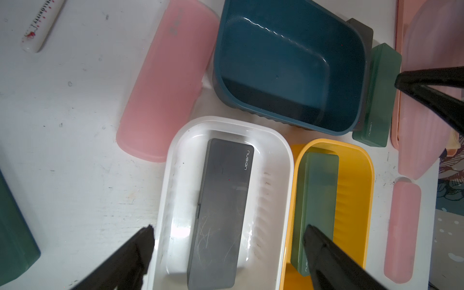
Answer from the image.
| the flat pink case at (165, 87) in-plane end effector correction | Left by 8.5 centimeters, up by 5.0 centimeters |
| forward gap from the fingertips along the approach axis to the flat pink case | 16.4 centimeters |
